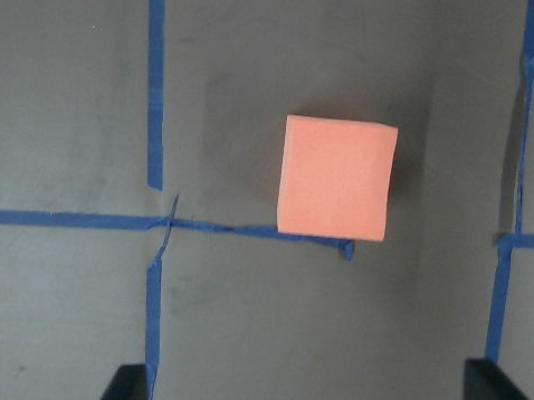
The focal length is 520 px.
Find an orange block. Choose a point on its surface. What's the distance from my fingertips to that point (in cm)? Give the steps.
Where the fingertips would meet: at (302, 374), depth ≈ 16.0 cm
Orange block: at (336, 165), depth ≈ 28.2 cm
Forward = object depth - fingertip depth = 28.2 - 16.0 = 12.2 cm
Right of the fingertips ≈ 2.8 cm
Down from the fingertips ≈ -6.9 cm
Distance = sqrt(forward^2 + right^2 + down^2) = sqrt(12.2^2 + 2.8^2 + (-6.9)^2) = 14.3 cm
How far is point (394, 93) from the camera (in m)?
0.33
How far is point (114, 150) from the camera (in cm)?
34.0
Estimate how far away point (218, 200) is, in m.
0.34
